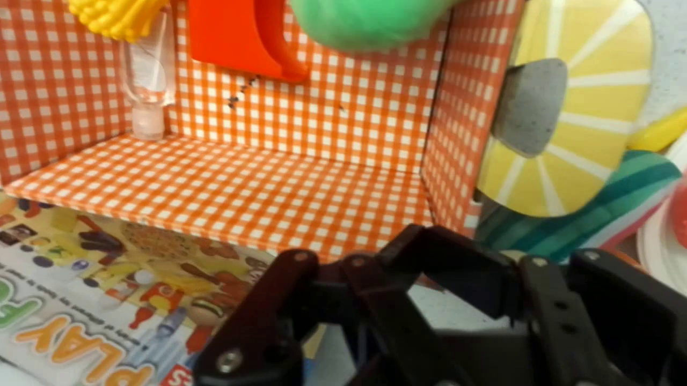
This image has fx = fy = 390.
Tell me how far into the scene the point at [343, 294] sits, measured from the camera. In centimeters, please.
11.2

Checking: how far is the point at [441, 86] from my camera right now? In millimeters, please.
227

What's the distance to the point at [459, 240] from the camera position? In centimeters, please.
13.7

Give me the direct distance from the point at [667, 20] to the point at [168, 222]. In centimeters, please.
28.5

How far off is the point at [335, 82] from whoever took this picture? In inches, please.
10.1

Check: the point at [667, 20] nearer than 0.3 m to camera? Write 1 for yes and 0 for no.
1

